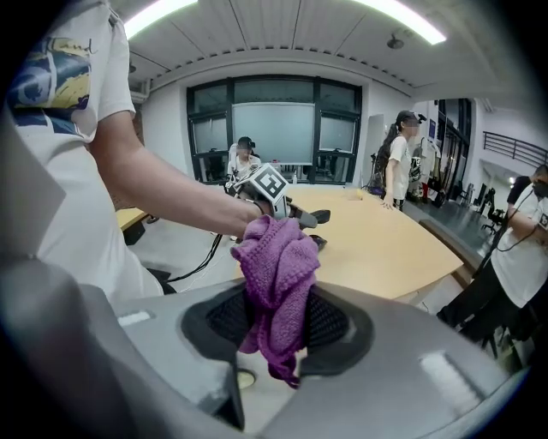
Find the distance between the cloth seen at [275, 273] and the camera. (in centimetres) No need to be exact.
about 8 cm
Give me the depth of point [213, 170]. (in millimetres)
about 2555 mm
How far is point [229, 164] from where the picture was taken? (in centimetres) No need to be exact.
about 161 cm
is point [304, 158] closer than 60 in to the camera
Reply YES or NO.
NO
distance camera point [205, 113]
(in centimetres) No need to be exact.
about 186 cm
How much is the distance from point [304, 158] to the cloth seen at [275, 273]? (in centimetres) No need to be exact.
about 262 cm
